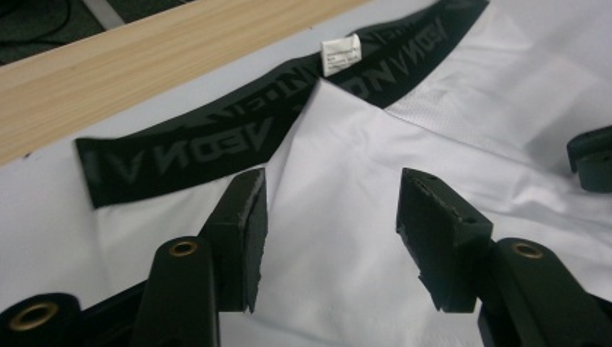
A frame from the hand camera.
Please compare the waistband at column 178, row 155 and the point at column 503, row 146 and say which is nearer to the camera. Going with the waistband at column 178, row 155.
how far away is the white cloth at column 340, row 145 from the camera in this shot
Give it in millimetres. It's 195 millimeters away.
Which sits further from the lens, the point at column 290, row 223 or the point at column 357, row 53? Probably the point at column 357, row 53.
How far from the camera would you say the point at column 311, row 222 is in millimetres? About 172 millimeters.
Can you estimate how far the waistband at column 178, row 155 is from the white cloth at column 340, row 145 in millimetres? It's about 94 millimeters.
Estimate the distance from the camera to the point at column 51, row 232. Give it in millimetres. The point at column 51, row 232 sits about 153 millimeters away.
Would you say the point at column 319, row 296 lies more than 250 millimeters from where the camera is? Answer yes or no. No.
